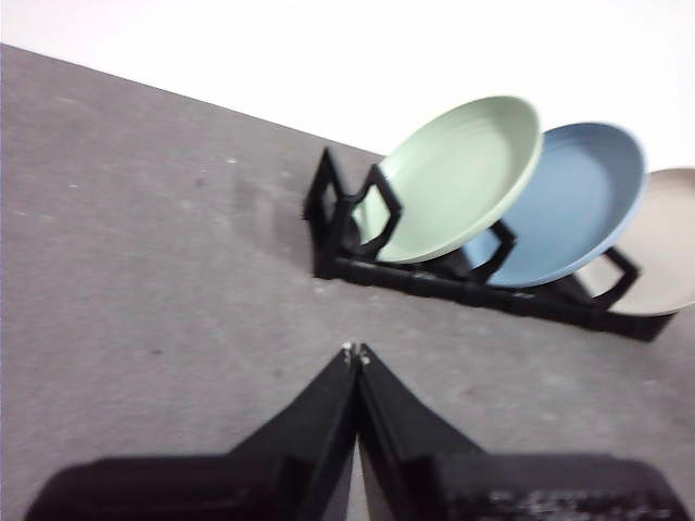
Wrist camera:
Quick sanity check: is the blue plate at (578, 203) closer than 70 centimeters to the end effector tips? Yes
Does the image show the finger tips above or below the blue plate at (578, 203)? Below
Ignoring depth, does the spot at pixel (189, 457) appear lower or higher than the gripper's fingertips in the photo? Lower
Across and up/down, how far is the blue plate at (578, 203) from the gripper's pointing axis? Right 21.2 centimeters; down 4.2 centimeters
